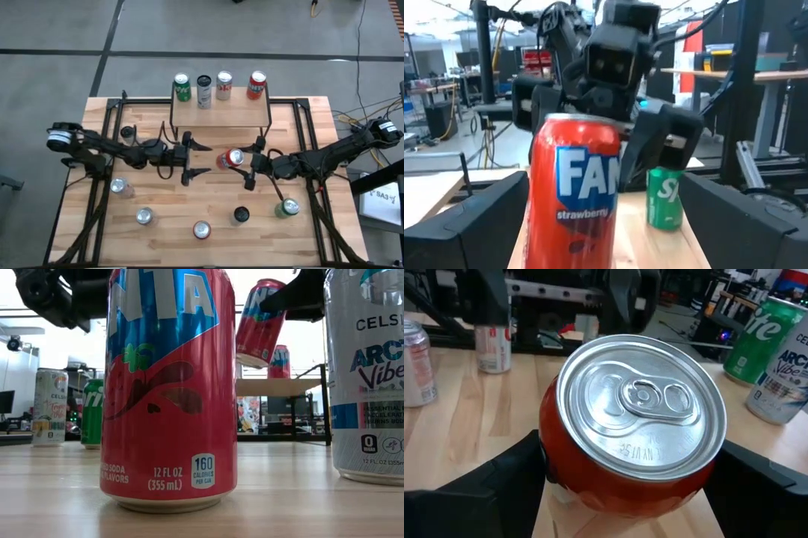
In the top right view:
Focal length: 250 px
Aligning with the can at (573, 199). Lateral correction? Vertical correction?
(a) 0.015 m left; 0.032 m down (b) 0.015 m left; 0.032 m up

(a)

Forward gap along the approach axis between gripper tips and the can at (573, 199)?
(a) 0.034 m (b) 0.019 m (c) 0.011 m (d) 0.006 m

(a)

